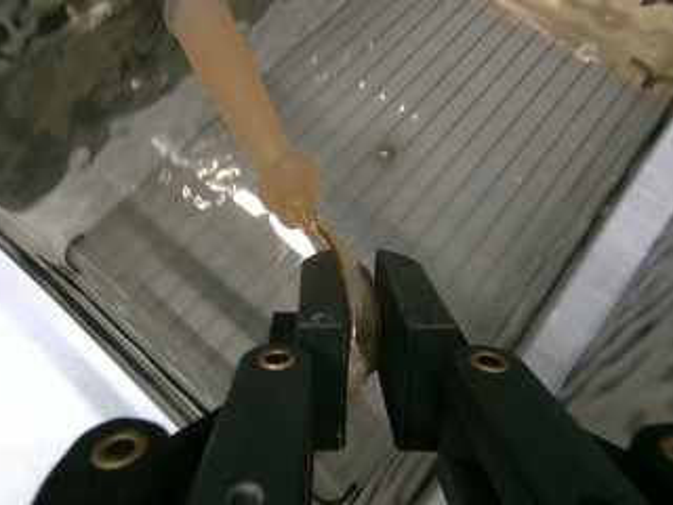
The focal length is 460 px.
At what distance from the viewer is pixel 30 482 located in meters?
0.15

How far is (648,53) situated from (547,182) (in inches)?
3.51

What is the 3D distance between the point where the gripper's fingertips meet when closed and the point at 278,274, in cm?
7.6

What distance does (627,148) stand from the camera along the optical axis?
21.2 cm

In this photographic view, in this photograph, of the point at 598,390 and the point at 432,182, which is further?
the point at 432,182

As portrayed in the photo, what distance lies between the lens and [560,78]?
0.23 meters

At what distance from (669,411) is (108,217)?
0.20 meters

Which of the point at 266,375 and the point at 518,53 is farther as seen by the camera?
the point at 518,53

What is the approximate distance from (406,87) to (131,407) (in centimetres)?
18.5

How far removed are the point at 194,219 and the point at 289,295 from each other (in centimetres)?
5.4

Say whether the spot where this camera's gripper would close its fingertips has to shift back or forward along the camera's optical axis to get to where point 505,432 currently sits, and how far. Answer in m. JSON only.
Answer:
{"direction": "back", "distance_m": 0.058}

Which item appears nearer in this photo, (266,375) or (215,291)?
(266,375)

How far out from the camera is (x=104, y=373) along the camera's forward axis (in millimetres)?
166

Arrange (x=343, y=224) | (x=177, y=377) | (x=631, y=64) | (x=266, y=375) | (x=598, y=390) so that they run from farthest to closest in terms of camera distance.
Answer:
(x=631, y=64) → (x=343, y=224) → (x=177, y=377) → (x=598, y=390) → (x=266, y=375)

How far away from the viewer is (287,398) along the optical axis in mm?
60

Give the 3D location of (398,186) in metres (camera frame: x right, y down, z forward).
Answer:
(0.027, -0.029, 0.202)

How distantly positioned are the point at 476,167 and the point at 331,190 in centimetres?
6.6

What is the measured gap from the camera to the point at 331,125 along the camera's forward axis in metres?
0.21

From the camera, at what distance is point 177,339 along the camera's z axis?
172mm

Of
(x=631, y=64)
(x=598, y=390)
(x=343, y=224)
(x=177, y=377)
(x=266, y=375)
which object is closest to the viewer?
(x=266, y=375)

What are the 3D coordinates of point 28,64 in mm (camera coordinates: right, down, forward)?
(-110, -67, 156)

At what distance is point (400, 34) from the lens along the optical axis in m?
0.24

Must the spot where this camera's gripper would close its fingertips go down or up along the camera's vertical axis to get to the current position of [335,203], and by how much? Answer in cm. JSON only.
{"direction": "up", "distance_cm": 2.8}

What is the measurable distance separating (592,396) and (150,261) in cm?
16.5

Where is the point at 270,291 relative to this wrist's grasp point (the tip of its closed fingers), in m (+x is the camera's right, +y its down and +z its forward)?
(-0.029, 0.009, 0.068)

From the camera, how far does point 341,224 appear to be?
194 millimetres

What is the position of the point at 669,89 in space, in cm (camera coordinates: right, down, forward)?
(15.9, -7.8, 22.7)
